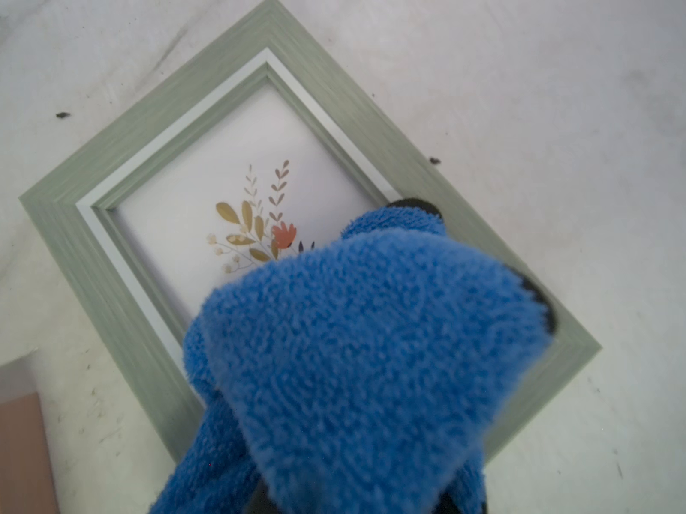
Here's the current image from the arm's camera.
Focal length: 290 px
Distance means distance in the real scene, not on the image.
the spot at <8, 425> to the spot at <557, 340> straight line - 227 millimetres.
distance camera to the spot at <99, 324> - 121 millimetres.
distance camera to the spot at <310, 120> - 137 millimetres.
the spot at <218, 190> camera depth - 133 millimetres.
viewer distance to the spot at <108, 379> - 121 millimetres.
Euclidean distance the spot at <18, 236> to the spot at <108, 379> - 82 millimetres.
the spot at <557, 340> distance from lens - 126 millimetres.
